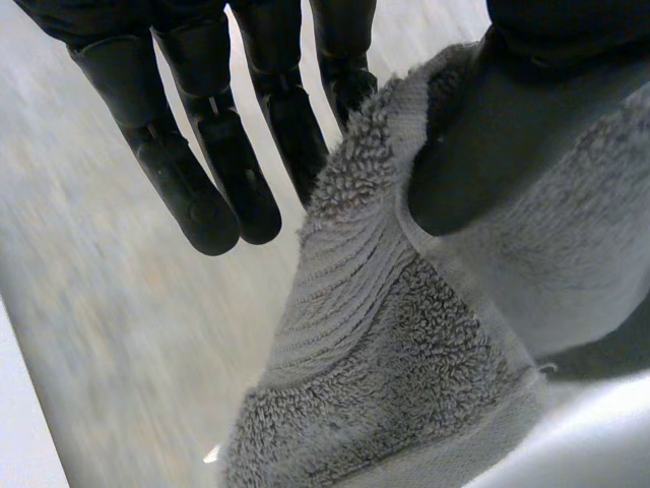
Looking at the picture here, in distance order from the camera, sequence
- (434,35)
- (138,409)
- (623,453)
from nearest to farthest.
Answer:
(623,453) → (138,409) → (434,35)

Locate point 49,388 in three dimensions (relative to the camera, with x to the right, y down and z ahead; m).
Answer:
(-0.335, 0.171, 0.478)

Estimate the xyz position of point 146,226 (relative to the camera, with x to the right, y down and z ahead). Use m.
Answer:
(-0.238, -0.028, 0.528)

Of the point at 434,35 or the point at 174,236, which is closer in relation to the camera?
the point at 174,236

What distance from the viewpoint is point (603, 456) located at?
0.419 meters

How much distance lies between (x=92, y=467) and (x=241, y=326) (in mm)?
234

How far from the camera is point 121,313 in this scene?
0.504 m

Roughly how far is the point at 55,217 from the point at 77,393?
0.745 ft

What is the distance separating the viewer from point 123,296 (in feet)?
1.666

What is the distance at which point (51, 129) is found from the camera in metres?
0.539

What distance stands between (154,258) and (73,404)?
0.649 feet

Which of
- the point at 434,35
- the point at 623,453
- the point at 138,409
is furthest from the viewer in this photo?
the point at 434,35

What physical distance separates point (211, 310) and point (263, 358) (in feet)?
0.299

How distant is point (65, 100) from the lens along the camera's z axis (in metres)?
0.549

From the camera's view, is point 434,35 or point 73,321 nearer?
point 73,321

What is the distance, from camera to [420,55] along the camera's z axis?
0.623m

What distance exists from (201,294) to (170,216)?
11.4 cm

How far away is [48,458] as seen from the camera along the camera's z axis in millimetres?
446

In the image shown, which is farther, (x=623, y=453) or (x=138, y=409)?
(x=138, y=409)

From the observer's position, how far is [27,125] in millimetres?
536

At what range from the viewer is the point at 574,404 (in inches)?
20.73

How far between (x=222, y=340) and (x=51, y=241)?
0.256 meters

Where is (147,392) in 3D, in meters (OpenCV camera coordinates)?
(-0.221, 0.180, 0.490)
